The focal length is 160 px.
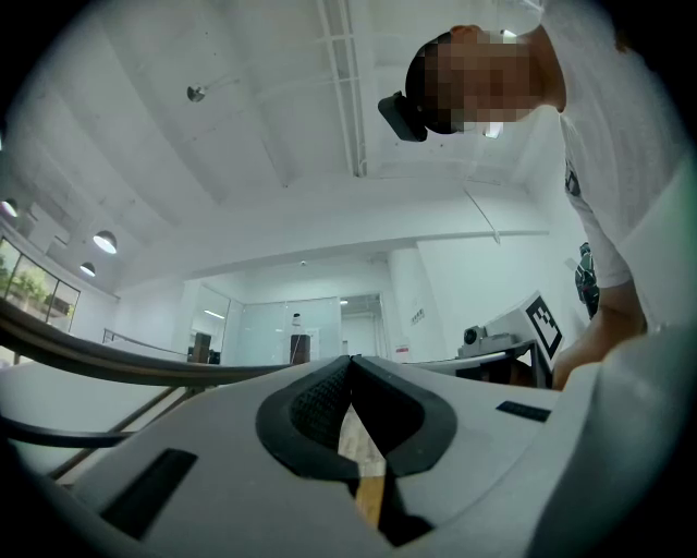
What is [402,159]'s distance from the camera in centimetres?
226.4

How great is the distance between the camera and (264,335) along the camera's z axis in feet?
12.079

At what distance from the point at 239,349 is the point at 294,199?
379.9 centimetres

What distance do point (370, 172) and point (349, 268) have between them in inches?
96.99

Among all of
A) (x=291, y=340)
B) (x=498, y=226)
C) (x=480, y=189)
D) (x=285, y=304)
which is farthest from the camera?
(x=285, y=304)

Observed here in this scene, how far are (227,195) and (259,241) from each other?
5.911 feet

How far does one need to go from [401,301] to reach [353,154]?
2.783 meters

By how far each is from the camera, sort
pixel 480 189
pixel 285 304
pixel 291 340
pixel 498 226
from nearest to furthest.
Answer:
pixel 291 340, pixel 498 226, pixel 480 189, pixel 285 304

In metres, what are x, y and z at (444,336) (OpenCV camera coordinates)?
(0.939, 0.571, 1.440)

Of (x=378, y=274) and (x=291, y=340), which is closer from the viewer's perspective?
(x=291, y=340)

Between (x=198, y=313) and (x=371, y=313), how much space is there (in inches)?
186.57

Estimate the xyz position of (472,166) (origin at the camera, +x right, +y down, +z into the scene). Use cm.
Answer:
(204.2, -187.5, 204.3)

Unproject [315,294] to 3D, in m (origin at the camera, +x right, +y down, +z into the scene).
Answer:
(-0.873, 0.418, 4.118)

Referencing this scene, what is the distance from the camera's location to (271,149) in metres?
2.088

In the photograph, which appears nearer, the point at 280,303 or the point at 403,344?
the point at 403,344

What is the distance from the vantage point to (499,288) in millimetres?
1558

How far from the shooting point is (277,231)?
2.173 metres

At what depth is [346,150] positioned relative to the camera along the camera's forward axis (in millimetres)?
2115

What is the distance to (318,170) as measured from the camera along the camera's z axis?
2.576m

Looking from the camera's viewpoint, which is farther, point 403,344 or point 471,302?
point 403,344

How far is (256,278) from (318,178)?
3359 mm

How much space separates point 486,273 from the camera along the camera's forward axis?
65.23 inches

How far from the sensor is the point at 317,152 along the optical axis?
7.480 feet
